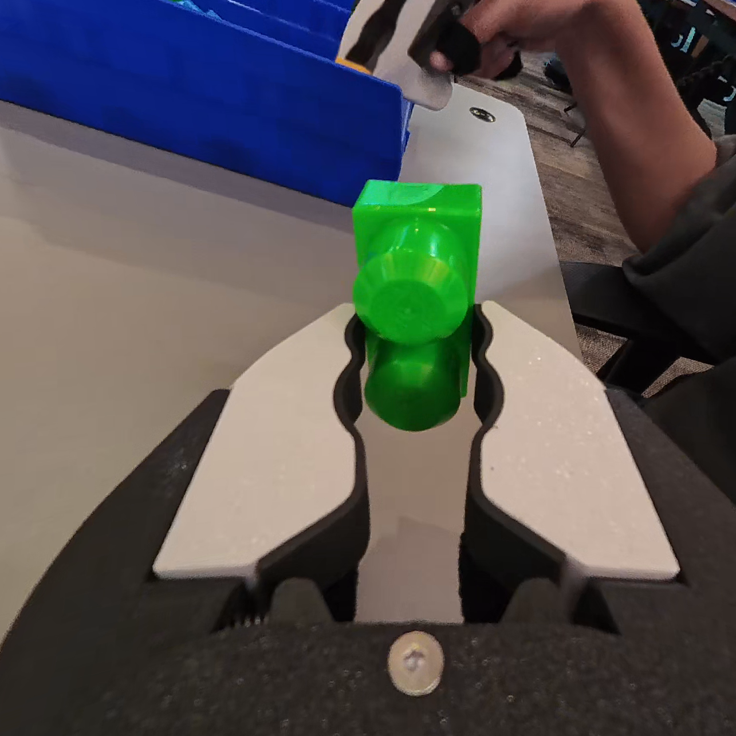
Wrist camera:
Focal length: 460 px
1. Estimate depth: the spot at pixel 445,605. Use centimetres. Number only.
20.1
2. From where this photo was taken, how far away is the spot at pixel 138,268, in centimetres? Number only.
27.7
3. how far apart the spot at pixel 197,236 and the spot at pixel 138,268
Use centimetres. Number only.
4.3
